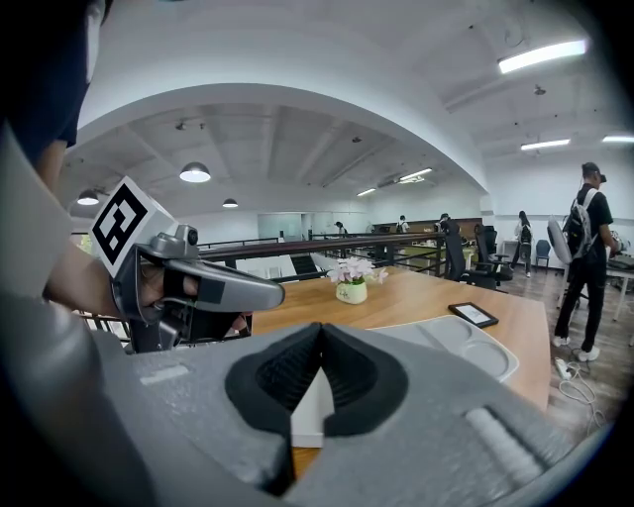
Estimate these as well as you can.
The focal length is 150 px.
- depth margin the spot at <412, 201> over the spot at <314, 123>: 2.47 m.
- the spot at <449, 177> camera distance: 4.06 m.
- viewer distance to the spot at <254, 218>: 5.39 m.
